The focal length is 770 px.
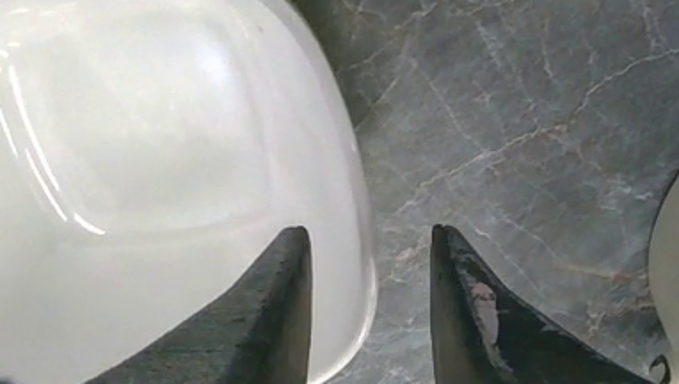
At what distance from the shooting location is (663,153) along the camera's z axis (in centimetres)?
18.6

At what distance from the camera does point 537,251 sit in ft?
0.663

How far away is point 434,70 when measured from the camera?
177 mm

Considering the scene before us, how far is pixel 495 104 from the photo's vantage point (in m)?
0.181

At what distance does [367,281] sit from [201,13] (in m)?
0.071

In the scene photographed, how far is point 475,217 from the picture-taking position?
7.77 inches

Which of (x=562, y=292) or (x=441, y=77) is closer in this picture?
(x=441, y=77)

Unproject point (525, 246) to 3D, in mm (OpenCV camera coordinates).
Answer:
(49, 14, 201)

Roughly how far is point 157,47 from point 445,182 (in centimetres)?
7.6

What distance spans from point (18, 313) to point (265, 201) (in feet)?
0.216

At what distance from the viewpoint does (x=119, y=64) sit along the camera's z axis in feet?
0.562

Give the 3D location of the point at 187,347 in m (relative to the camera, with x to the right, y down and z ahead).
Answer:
(-0.018, 0.018, 0.092)

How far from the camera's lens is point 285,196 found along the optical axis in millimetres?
186

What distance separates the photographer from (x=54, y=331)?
0.638 ft

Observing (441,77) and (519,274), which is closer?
(441,77)

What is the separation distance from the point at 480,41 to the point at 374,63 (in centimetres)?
2.5

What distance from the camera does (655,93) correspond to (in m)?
0.178

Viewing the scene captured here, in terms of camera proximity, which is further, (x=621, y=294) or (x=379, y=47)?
(x=621, y=294)

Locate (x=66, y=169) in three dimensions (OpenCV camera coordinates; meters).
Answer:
(-0.065, -0.006, 0.188)

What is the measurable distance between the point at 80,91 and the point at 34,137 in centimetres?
1.8
